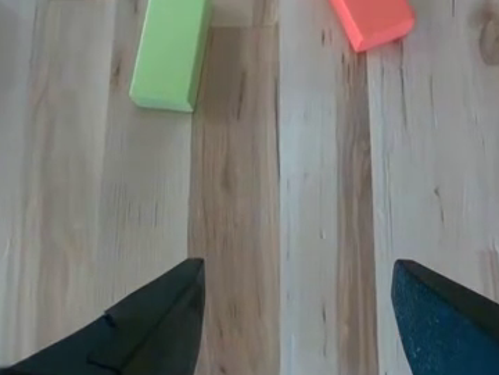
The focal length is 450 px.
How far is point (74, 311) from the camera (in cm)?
20.8
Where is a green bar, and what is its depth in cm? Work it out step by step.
Location: (169, 64)
Endpoints: (140, 41), (203, 53)
Size in pixels = sqrt((203 - 140)**2 + (53 - 41)**2) = 64 px
Actual size ~ 3.1 cm
Depth = focal length * actual size / size in pixels = 450 * 3.1 / 64 = 21.8 cm
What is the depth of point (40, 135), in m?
0.22
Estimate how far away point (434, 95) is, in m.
0.22
